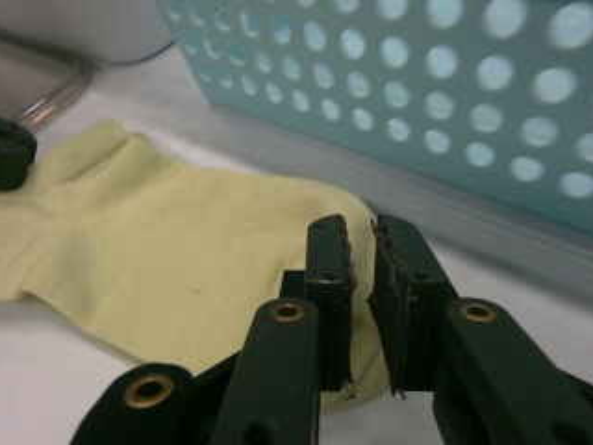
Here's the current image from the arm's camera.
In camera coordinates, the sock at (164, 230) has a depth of 16.0 centimetres.
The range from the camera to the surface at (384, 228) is 9.6 centimetres.
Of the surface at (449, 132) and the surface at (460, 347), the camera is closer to the surface at (460, 347).
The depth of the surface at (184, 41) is 18.6 centimetres.
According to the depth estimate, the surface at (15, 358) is 14.8 centimetres from the camera.
